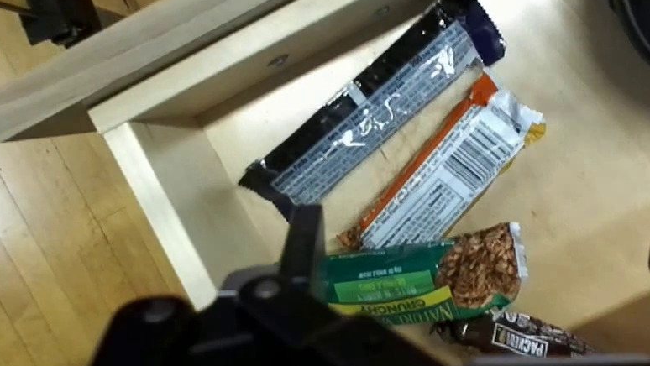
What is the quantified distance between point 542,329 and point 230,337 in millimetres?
271

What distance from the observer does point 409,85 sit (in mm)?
322

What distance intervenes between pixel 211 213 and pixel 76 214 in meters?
0.907

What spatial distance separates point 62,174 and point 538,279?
3.215 ft

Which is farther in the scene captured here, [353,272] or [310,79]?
[310,79]

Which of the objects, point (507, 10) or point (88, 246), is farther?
point (88, 246)

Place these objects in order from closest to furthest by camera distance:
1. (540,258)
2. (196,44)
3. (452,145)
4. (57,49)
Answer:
(196,44), (452,145), (540,258), (57,49)

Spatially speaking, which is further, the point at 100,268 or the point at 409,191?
the point at 100,268

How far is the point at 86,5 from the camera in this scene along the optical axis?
358 millimetres

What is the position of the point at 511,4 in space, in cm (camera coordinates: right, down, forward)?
(10.3, -9.9, 32.9)

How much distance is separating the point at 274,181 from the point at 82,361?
0.972 metres

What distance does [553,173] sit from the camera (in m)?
0.338

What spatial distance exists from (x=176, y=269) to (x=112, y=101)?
0.256 ft

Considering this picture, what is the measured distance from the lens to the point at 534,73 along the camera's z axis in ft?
1.089

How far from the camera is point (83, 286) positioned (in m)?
1.150

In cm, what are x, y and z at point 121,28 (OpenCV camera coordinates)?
(-8.0, -6.2, 24.8)

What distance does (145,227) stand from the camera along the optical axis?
111.4 centimetres

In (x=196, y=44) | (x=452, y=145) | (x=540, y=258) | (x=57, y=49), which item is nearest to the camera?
(x=196, y=44)

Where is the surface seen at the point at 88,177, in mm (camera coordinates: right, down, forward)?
(-415, -11, 1121)

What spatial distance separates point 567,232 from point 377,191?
0.363ft

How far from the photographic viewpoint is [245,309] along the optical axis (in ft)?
0.363

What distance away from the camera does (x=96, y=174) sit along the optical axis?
111.8 centimetres

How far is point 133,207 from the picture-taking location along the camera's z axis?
3.652 ft
